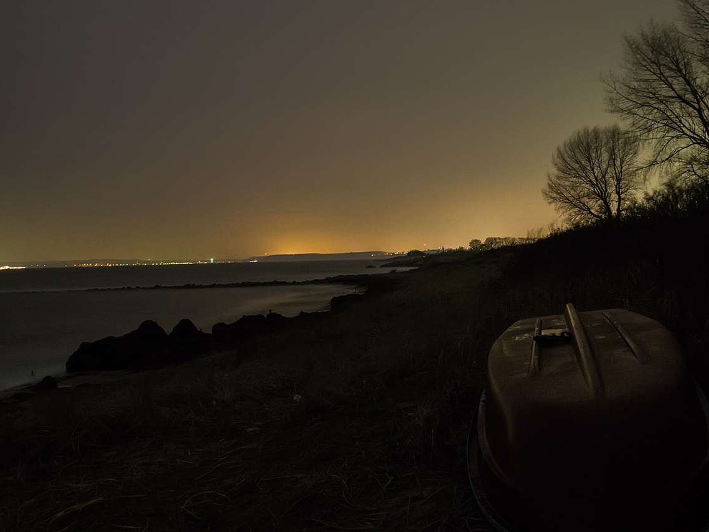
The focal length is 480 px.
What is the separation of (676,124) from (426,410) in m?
17.2

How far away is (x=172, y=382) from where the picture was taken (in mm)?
8199

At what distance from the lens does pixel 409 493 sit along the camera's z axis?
349 centimetres

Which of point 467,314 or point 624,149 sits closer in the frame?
point 467,314

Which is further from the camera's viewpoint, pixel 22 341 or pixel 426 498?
pixel 22 341

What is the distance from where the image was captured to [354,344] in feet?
35.6

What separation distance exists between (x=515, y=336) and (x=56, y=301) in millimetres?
52905

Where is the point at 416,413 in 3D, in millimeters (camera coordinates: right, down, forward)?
(606, 1421, 4686)

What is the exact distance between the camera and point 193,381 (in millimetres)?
7541

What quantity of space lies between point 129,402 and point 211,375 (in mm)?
2320

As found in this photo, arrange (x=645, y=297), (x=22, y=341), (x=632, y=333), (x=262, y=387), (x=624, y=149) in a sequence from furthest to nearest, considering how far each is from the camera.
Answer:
(x=624, y=149) → (x=22, y=341) → (x=262, y=387) → (x=645, y=297) → (x=632, y=333)

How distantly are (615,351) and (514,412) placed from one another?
0.86m

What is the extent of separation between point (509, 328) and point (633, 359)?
1310mm

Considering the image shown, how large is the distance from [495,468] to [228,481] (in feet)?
7.39

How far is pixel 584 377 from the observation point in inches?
99.3

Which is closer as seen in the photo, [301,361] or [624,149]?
[301,361]

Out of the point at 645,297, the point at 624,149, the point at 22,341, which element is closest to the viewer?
the point at 645,297

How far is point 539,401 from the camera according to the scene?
97.2 inches

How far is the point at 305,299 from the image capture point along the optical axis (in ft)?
126

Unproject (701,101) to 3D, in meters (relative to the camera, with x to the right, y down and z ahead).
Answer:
(11.99, -5.65, 15.76)

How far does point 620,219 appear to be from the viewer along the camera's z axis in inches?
449

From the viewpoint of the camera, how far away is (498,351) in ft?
11.3

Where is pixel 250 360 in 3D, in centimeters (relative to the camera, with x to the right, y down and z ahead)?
(-228, 208, 1088)
